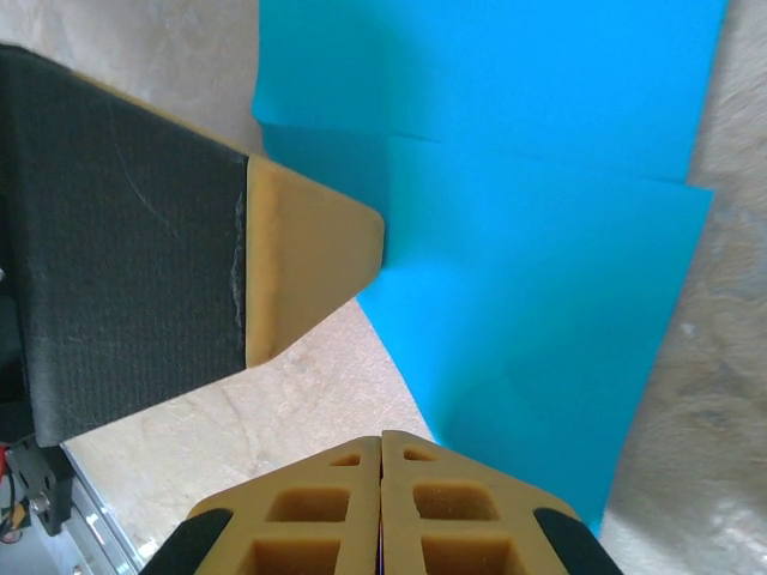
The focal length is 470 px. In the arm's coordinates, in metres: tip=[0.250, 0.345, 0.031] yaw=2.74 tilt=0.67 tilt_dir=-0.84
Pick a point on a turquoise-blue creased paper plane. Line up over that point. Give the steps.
Turquoise-blue creased paper plane: pixel (590, 83)
Spot straight below the gripper: (431, 419)
Offset right in the image ≈ 0.029 m
Offset up in the image ≈ 0.068 m
Image right, in the arm's axes = (cos(yaw), sin(yaw)) = (cos(2.74), sin(2.74)) = (-0.920, 0.391)
Image up, in the arm's axes = (-sin(yaw), cos(yaw)) = (-0.391, -0.920)
Move = offset right × image right + offset up × image up = 0.029 × (-0.920, 0.391) + 0.068 × (-0.391, -0.920) = (-0.053, -0.051) m
New position = tip + move = (0.250, 0.345) + (-0.053, -0.051) = (0.197, 0.294) m
Length of the move = √((-0.053)² + (-0.051)²) = 0.074 m
Already lined up (within 0.02 m)? 0.074 ≥ 0.02, so no
